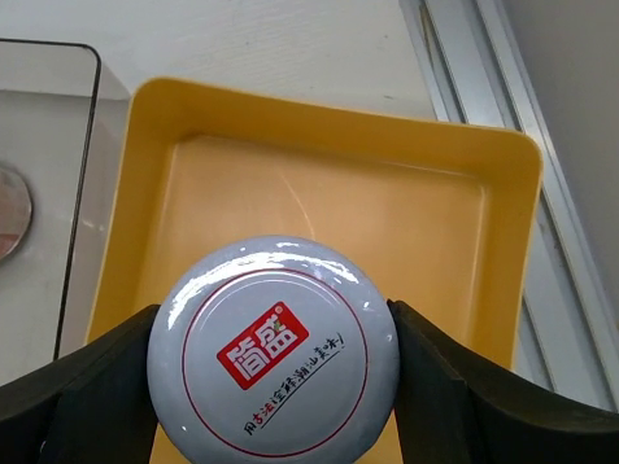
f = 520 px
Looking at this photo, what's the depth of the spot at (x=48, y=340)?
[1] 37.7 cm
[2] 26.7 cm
2
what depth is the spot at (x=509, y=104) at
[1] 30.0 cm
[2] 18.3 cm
1
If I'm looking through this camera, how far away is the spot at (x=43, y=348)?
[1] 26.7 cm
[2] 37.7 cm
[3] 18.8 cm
1
